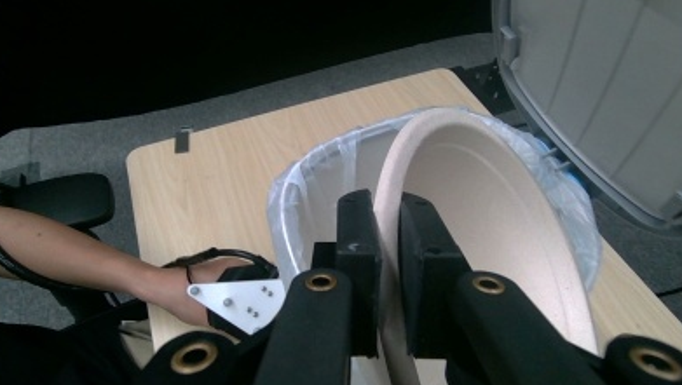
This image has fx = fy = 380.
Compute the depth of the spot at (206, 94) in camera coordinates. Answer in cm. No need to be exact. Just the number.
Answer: 136
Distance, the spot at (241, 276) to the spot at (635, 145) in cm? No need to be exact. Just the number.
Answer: 31
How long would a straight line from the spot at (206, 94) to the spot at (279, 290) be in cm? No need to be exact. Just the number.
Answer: 119
